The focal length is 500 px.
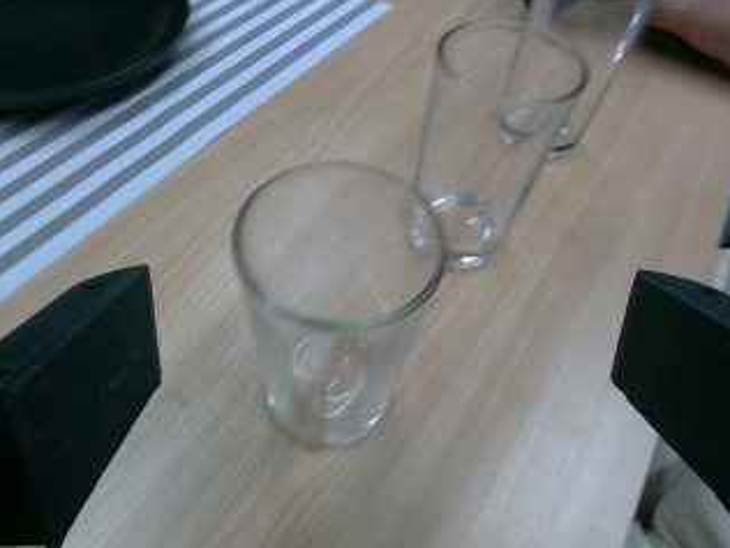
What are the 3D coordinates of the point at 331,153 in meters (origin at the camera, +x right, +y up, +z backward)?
(-0.022, 0.079, -0.330)

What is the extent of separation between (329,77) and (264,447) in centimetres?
27.8

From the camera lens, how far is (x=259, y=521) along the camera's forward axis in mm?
200

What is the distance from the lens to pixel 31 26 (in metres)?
0.38

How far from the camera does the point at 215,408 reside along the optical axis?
0.23m

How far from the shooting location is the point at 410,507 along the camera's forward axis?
0.21m

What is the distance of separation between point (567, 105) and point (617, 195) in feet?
0.51

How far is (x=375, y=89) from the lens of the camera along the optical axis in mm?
375

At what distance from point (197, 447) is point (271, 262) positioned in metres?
0.09

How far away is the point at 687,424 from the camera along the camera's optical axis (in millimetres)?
80

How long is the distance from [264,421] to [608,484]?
0.15m

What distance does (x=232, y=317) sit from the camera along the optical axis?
25.2cm

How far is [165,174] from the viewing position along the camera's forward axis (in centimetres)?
30.6

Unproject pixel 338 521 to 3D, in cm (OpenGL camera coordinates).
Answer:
(-1.1, -10.0, -20.3)

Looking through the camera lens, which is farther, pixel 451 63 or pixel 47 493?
pixel 451 63

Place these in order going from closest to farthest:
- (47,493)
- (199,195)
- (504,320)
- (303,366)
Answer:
(47,493) < (303,366) < (504,320) < (199,195)

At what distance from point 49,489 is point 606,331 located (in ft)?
0.87

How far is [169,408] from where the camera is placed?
0.731ft

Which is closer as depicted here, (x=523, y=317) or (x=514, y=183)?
(x=514, y=183)

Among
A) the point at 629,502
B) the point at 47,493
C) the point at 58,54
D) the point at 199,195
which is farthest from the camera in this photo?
the point at 58,54

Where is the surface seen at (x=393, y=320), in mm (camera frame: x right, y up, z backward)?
(8, -13, -146)

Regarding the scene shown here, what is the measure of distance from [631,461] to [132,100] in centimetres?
36.8

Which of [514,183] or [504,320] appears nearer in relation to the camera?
[514,183]
